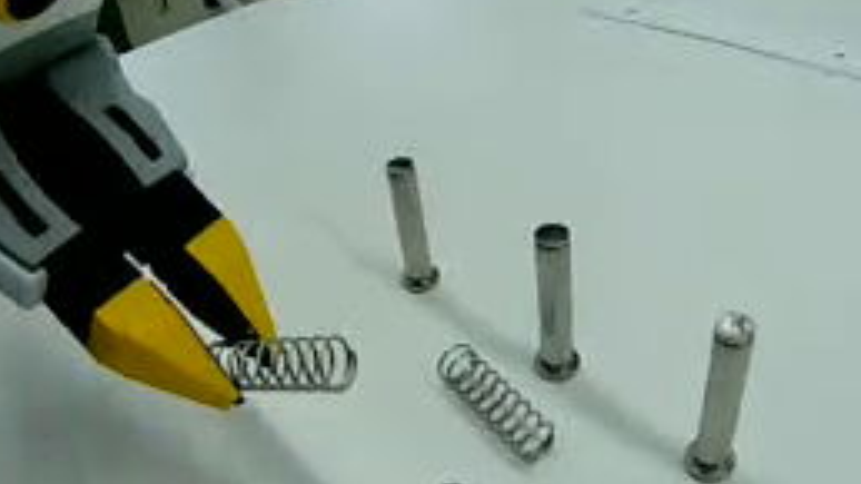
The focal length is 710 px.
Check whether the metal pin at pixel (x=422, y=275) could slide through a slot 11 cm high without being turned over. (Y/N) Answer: Y
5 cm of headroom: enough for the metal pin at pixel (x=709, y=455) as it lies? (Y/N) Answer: N
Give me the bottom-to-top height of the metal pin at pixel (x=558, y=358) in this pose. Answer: It stands 6.0 cm high.
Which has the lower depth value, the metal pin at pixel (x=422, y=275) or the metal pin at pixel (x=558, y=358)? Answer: The metal pin at pixel (x=558, y=358) is nearer.
